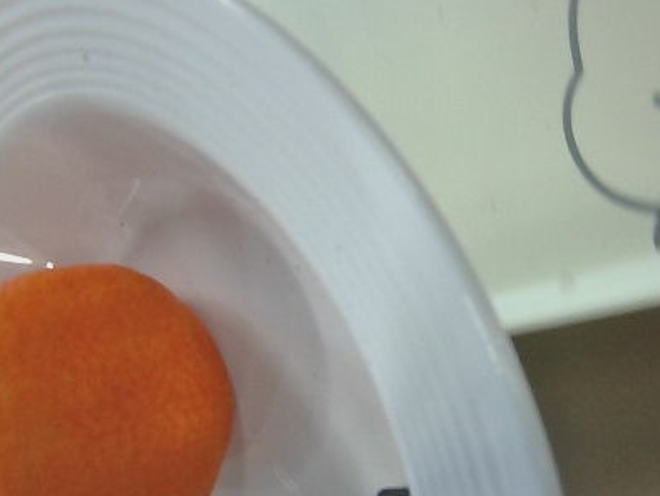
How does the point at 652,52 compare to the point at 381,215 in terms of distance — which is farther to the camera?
the point at 652,52

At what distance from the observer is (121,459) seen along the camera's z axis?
0.162 metres

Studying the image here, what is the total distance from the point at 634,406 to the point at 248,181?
0.414 ft

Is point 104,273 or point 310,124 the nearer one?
point 310,124

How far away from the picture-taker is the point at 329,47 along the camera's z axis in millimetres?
244

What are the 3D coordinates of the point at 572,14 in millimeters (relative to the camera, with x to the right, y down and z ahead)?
(60, -58, 190)

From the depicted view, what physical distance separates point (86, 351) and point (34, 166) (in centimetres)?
4.6

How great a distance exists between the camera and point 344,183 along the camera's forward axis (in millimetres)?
113

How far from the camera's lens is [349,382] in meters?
0.168

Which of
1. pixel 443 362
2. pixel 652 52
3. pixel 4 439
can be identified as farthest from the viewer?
pixel 652 52

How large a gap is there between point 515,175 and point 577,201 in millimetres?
19

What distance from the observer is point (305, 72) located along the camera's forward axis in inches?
4.53

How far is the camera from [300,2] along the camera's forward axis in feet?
0.816

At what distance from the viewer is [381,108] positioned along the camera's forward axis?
0.234 meters

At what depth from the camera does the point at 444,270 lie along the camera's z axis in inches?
4.13

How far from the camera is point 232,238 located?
17.6cm

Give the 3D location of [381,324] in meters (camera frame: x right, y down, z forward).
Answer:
(0.007, 0.011, 0.111)

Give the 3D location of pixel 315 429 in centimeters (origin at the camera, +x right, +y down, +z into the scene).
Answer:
(-0.3, 4.2, 17.8)

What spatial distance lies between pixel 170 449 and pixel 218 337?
31 millimetres

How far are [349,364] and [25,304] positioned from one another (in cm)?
6.8

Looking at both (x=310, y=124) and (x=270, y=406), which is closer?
(x=310, y=124)

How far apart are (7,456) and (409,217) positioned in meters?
0.094

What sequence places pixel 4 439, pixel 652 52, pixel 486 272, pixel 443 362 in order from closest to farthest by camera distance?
pixel 443 362 → pixel 4 439 → pixel 652 52 → pixel 486 272
